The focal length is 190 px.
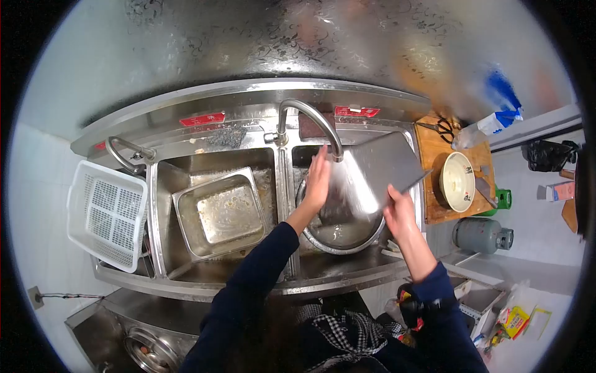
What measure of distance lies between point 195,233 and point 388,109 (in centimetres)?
87.2

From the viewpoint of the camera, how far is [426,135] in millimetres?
584

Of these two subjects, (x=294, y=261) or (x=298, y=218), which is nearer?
(x=298, y=218)

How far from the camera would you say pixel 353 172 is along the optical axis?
1.276 feet

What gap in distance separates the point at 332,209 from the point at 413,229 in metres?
0.20

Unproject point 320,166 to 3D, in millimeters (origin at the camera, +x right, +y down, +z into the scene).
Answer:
(46, -57, 411)

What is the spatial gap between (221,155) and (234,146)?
0.28 metres

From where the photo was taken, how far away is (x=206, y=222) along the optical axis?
752 mm

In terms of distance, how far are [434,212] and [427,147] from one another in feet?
0.78

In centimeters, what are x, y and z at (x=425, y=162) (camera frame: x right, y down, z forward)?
(45.4, -10.9, 57.3)

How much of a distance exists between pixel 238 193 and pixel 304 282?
44.9cm

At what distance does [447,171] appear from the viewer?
1.889 feet

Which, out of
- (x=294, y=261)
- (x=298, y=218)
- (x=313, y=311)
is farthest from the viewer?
(x=294, y=261)

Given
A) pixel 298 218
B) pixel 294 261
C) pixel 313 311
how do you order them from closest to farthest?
pixel 298 218, pixel 313 311, pixel 294 261

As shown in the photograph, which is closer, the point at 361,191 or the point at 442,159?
the point at 361,191

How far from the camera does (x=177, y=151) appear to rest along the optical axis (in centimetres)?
50.9

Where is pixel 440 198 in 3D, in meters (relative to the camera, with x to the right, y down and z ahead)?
(0.533, 0.021, 0.577)

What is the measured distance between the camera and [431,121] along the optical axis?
59.6cm

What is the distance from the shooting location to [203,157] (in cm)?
73.8

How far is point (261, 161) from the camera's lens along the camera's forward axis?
2.570ft

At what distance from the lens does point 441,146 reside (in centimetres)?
58.2

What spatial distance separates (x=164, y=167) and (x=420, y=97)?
0.88 m

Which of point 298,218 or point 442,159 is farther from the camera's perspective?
point 442,159
